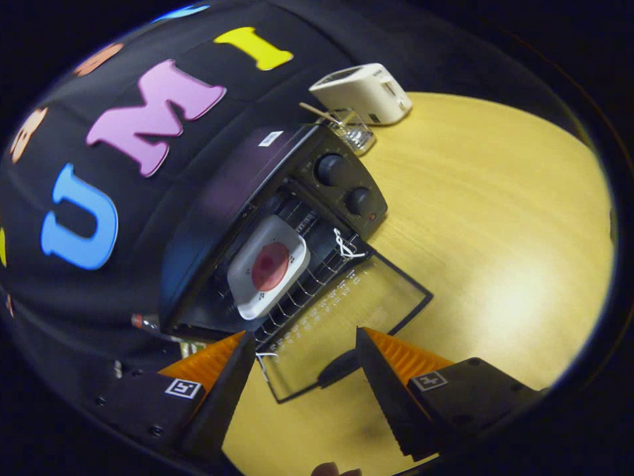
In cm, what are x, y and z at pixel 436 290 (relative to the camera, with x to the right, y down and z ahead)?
(14.2, 6.9, 22.2)

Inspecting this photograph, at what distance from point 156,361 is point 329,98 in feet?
3.820

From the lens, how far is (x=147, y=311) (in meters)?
0.570

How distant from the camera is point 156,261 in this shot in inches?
21.40

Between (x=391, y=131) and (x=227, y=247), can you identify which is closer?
(x=227, y=247)

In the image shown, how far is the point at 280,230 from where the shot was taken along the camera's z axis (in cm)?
33.6

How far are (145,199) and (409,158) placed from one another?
660mm

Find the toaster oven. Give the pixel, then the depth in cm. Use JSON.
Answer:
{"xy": [271, 218], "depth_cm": 35.7}

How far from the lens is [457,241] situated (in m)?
0.233

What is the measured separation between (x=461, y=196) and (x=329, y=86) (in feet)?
1.261

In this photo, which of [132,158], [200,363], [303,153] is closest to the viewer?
[200,363]

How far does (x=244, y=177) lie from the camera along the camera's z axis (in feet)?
0.736

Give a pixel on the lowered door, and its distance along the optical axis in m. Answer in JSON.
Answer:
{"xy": [350, 310], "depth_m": 0.273}

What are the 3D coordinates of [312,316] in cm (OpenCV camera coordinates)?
(-0.5, 13.3, 30.1)

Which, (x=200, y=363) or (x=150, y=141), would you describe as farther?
(x=150, y=141)

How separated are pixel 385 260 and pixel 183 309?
267 mm

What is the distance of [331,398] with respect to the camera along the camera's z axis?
217 mm

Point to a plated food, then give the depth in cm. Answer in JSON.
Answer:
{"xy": [270, 266], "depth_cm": 31.4}

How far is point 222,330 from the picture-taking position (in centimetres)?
26.1

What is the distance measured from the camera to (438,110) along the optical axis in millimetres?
352
